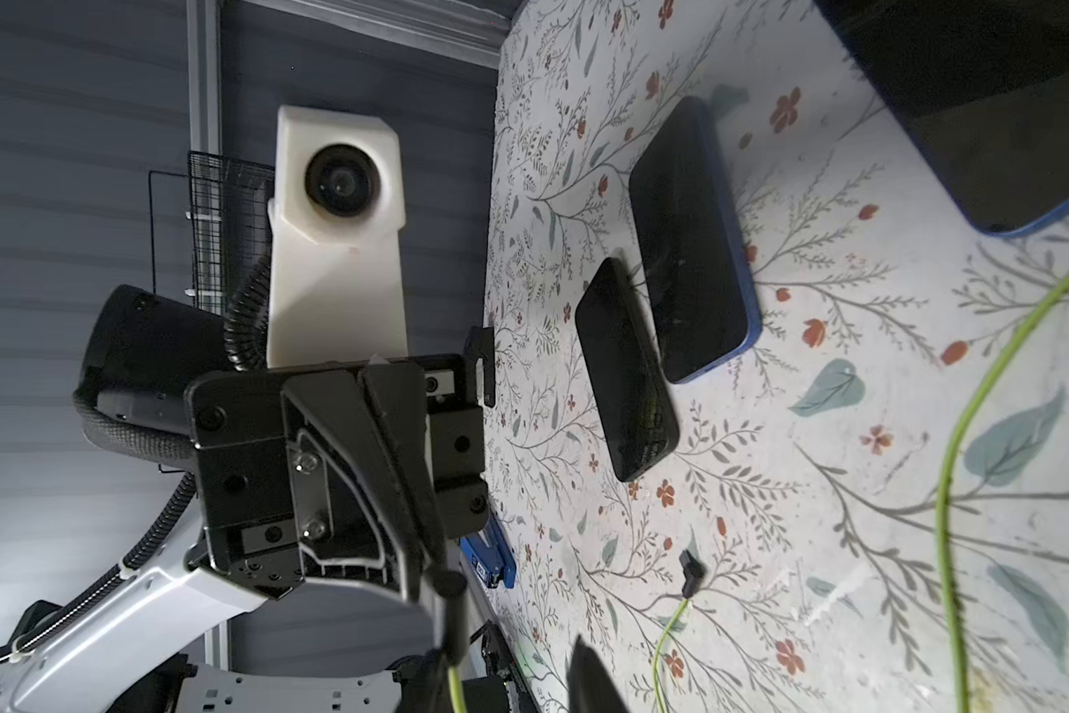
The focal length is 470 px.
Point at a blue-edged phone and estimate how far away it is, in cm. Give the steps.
Position in the image: (698, 275)
Opposite edges: (667, 117), (716, 365)
Size in the image = sqrt((716 - 667)**2 + (365 - 117)**2) = 253 px
True size ~ 14.7 cm
Distance from the camera = focal length * true size / size in the image = 470 * 14.7 / 253 = 27.3 cm
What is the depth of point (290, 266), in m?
0.14
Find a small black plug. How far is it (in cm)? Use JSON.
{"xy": [693, 570], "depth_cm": 26.8}
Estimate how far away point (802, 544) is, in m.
0.21
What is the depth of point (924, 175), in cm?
16.5
